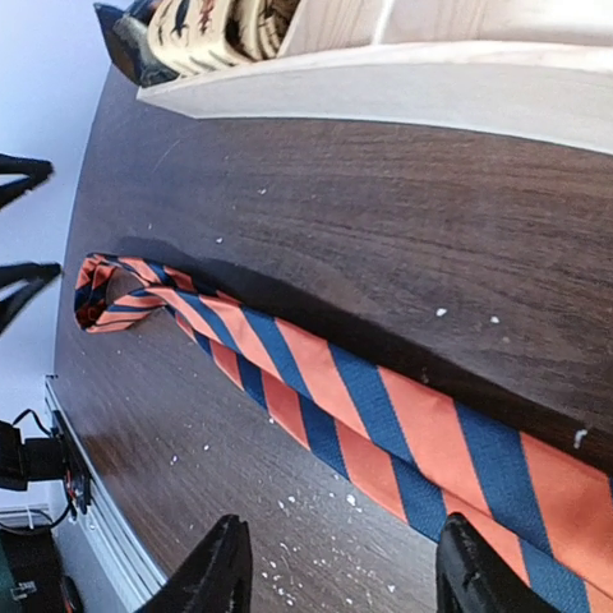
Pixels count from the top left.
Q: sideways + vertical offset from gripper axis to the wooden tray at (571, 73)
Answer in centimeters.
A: 5.2 cm right, then 10.3 cm up
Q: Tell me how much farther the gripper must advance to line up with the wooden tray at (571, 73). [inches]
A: 1.2 in
